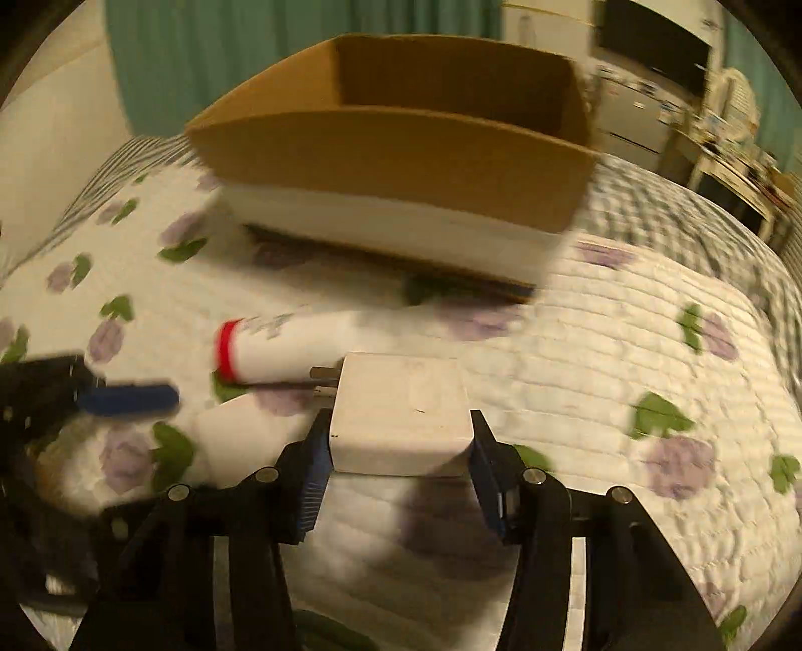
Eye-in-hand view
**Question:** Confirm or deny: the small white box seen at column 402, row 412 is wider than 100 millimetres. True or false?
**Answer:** false

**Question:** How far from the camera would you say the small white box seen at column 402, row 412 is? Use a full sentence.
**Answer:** The z-distance from the camera to the small white box seen at column 402, row 412 is 106 millimetres.

